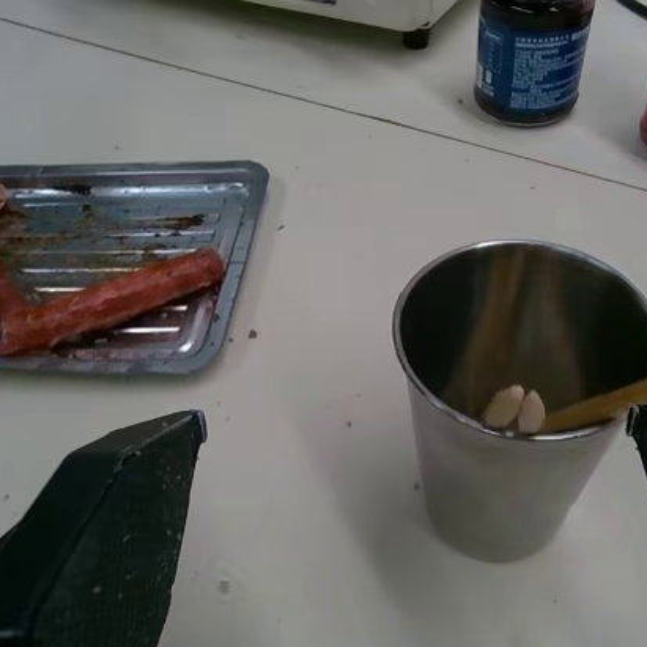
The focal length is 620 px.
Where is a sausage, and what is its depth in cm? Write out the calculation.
Position in the image: (123, 298)
Edge pixels: (1, 340), (224, 264)
Size in pixels = √((224 - 1)² + (340 - 264)²) = 236 px
Physical size ≈ 9.3 cm
Distance from the camera = focal length · physical size / size in pixels = 620 · 9.3 / 236 = 24.4 cm
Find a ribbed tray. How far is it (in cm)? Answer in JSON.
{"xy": [77, 227], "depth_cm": 30.8}
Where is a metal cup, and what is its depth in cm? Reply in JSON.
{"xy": [536, 315], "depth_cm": 18.0}
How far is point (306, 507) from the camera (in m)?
0.221
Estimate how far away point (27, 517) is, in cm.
6.5
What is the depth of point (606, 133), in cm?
35.7
